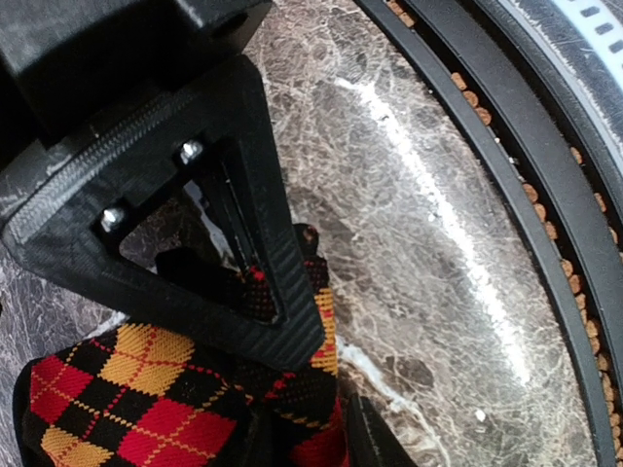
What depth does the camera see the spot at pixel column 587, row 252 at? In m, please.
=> It's 0.095 metres away.
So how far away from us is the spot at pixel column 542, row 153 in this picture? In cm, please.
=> Looks like 10.1 centimetres.
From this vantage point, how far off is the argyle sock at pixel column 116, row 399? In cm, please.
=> Roughly 11.1 centimetres.
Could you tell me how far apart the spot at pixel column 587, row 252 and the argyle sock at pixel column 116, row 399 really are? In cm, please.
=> roughly 19.5 centimetres
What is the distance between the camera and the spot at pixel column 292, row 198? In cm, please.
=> Its depth is about 11.7 centimetres.
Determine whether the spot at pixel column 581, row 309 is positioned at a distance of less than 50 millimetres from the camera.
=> no
